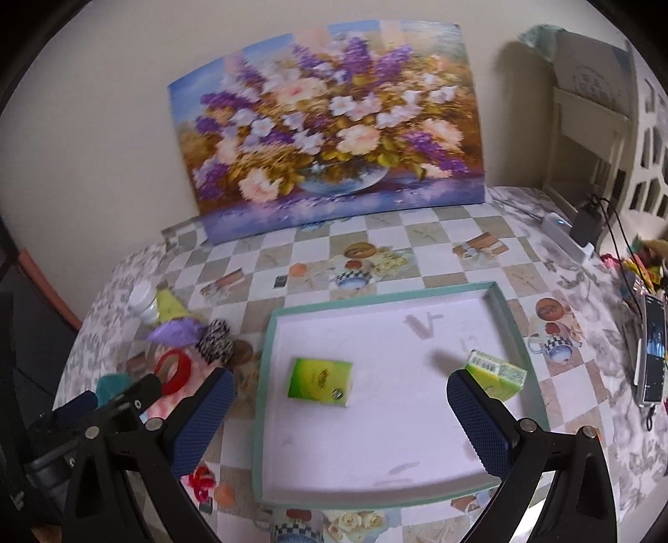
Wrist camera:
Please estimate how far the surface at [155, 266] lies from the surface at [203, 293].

25.4 cm

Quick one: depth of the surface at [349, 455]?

21.9 cm

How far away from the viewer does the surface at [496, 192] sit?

46.1 cm

